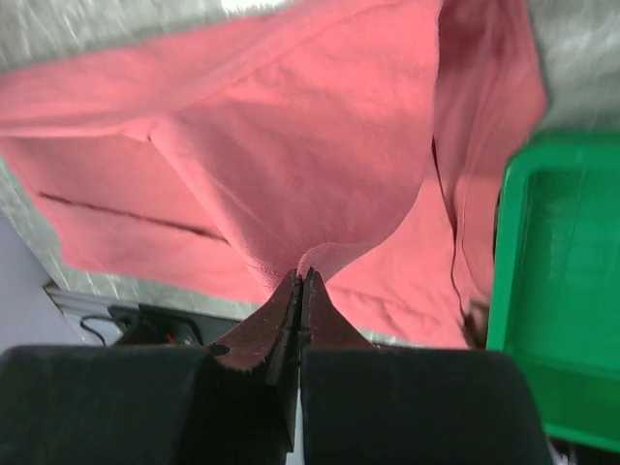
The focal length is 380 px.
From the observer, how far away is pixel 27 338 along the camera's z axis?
747mm

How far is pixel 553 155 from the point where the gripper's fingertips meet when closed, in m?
0.14

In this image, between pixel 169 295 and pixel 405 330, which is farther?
pixel 169 295

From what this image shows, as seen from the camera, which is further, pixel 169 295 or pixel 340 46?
pixel 169 295

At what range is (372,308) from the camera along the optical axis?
1.299ft

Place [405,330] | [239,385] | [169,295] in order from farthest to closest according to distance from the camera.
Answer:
1. [169,295]
2. [405,330]
3. [239,385]

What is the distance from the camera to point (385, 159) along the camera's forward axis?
287 millimetres

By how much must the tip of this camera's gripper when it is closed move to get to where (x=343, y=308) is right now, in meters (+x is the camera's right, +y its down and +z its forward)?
(0.032, 0.065, 0.257)

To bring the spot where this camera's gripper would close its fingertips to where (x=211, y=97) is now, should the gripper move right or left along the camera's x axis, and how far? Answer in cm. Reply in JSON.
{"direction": "left", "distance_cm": 8.6}

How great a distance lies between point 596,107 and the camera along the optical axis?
224 millimetres

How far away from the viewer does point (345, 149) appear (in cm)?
29.5

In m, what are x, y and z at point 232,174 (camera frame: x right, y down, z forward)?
(-0.074, -0.048, 0.329)

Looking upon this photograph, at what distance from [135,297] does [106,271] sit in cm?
6.1

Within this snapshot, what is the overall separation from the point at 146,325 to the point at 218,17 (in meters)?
0.48

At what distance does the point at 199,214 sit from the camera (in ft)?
1.40

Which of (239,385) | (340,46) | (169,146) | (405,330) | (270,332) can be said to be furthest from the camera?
(405,330)

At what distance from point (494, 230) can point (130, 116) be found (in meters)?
0.35

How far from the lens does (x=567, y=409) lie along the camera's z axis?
351mm

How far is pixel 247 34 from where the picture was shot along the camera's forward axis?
0.28m

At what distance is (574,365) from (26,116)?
622 mm

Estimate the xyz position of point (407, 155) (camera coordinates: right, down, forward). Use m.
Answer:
(0.066, -0.055, 0.280)

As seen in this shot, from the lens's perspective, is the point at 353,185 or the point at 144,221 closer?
the point at 353,185

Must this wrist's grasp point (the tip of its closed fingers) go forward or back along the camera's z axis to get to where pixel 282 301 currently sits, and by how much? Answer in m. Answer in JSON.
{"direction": "back", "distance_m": 0.043}

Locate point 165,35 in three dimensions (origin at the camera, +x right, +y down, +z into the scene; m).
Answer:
(-0.128, -0.163, 0.315)

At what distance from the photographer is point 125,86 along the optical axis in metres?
0.36

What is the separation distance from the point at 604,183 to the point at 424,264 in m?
0.14

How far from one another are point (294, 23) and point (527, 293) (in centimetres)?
27.4
